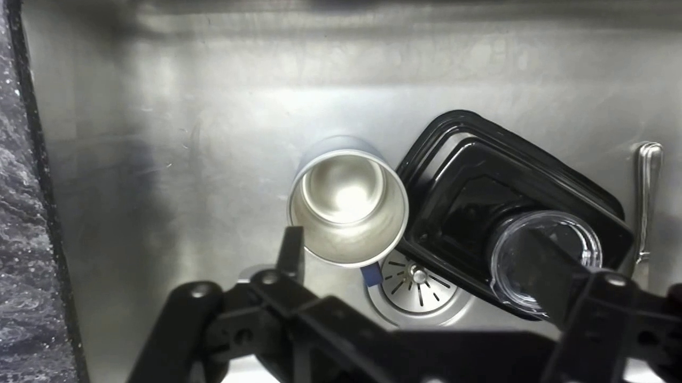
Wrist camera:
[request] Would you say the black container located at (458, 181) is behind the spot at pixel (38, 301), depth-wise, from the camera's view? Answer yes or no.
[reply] Yes
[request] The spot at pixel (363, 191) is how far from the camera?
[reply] About 37 cm
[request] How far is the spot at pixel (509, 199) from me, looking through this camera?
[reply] About 33 cm
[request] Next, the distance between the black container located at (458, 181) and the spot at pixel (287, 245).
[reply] About 22 cm
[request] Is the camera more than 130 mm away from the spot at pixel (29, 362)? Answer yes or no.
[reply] Yes
